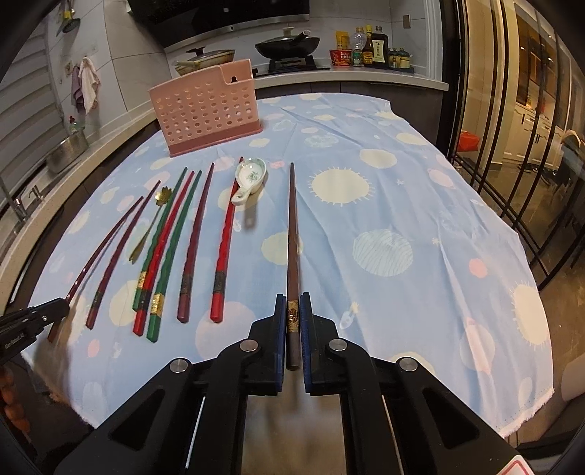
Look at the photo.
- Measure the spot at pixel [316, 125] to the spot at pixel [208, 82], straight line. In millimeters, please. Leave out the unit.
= 207
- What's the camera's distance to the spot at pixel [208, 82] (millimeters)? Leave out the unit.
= 281
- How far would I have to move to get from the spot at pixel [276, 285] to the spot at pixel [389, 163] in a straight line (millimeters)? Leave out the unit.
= 213
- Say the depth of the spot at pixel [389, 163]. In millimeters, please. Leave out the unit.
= 257
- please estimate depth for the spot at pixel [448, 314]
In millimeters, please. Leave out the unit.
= 124
